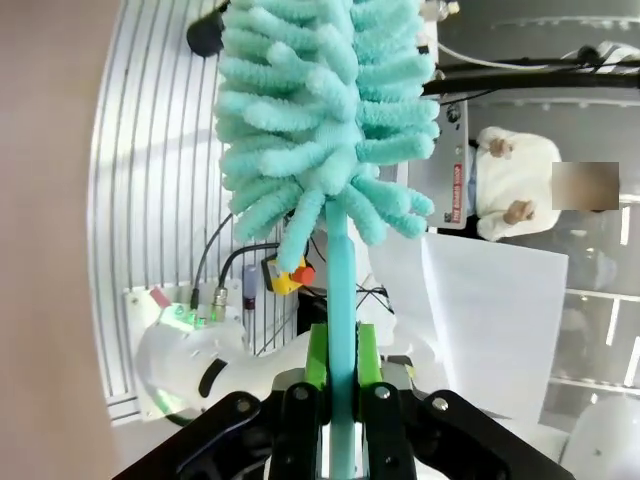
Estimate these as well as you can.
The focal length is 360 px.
Tell me the distance from the viewpoint to the point at (621, 380). Give it in inches. Answer: 64.4 in.
depth check: the point at (22, 330) beyond the point at (166, 283)? True or false? Answer: False.
depth of the point at (114, 245)
Give it in inches. Answer: 15.7 in.
